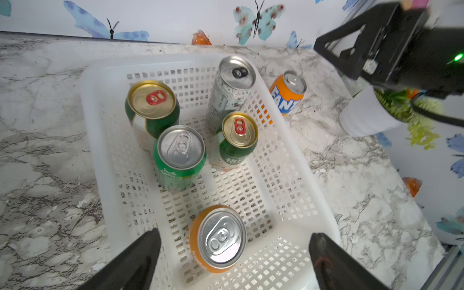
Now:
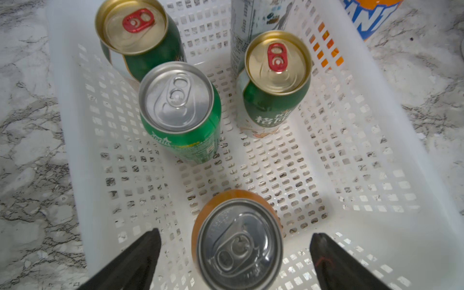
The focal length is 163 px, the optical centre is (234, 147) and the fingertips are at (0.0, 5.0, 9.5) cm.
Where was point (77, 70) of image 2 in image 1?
[102, 122]
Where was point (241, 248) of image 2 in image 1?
[223, 237]
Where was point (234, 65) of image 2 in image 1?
[209, 121]
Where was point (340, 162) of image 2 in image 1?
[277, 187]
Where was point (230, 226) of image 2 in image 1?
[217, 224]
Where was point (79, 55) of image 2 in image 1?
[102, 111]
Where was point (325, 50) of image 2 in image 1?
[265, 119]
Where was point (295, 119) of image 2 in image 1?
[250, 159]
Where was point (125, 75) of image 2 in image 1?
[139, 128]
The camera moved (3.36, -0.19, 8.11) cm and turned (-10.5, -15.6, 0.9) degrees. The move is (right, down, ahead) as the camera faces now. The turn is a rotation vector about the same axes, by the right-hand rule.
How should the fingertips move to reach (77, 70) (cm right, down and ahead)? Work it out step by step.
Same point in image 1: (102, 122)
Lens distortion: small
With the camera's turn undone = (102, 122) rotated by (10.5, 15.6, -0.9) degrees = (159, 98)
Shift in x = 159 − 77 = 82 px
Pixels from centre = 159 − 234 = -75 px
Depth = (focal length × move right − pixels from centre × move ahead) / shift = (163 × 3.36 − (-75) × 8.11) / 82 = (547.68 − (-608.25)) / 82 = 1155.93 / 82 = 14.1 cm
Right of the camera ≈ -13.6 cm
Down from the camera ≈ -6.3 cm
Offset = (right, down, depth) − fingertips = (-13.6, -6.3, 14.1) − (0.0, 5.0, 9.5) = (-13.6, -11.3, 4.6) cm
Would closing now pinch that exact spot? no
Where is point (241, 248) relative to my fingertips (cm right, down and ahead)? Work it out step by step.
Same point in image 1: (223, 237)
Lens distortion: small
With the camera's turn undone = (223, 237) rotated by (10.5, 15.6, -0.9) degrees = (268, 202)
Shift in y = 202 − 248 = -46 px
Pixels from centre = 202 − 147 = 55 px
Depth = (focal length × move down − pixels from centre × move ahead) / shift = (163 × (-0.19) − 55 × 8.11) / (-46) = (-30.97 − 446.05) / (-46) = -477.02 / (-46) = 10.4 cm
Right of the camera ≈ 0.5 cm
Down from the camera ≈ 6.0 cm
Offset = (right, down, depth) − fingertips = (0.5, 6.0, 10.4) − (0.0, 5.0, 9.5) = (0.5, 1.0, 0.9) cm
Would closing now pinch that exact spot? maybe
